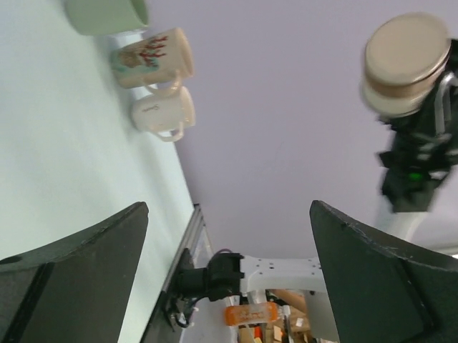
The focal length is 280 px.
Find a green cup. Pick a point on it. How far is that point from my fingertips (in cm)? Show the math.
Where the fingertips would meet: pixel (227, 207), depth ≈ 14.9 cm
Green cup: pixel (108, 13), depth ≈ 41.0 cm
Ahead = object depth − fingertip depth = 41.0 − 14.9 = 26.1 cm
Right of the fingertips ≈ -18.0 cm
Down from the fingertips ≈ -25.6 cm
Distance = √(ahead² + right² + down²) = √(26.1² + (-18.0)² + (-25.6)²) = 40.8 cm
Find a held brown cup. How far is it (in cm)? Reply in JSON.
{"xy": [406, 63], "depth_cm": 27.3}
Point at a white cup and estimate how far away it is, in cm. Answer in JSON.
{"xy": [164, 114], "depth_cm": 54.4}
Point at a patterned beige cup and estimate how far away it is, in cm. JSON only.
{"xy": [154, 57], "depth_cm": 50.2}
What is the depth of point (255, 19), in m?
0.706
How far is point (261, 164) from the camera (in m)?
0.851
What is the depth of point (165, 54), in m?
0.497
